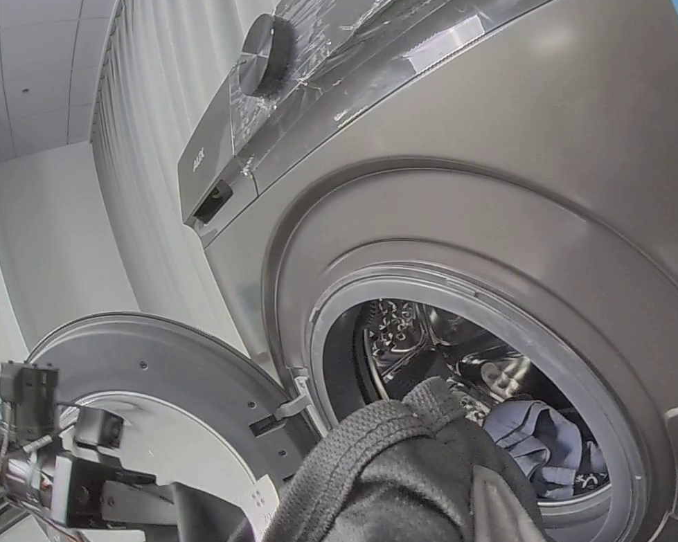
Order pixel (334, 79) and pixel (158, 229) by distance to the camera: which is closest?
pixel (334, 79)
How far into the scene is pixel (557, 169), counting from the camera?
~130 millimetres
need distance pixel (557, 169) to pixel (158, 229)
~2555 millimetres
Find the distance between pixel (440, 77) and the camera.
~157 millimetres
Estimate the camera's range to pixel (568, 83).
~114 millimetres
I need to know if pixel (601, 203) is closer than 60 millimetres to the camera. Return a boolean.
false
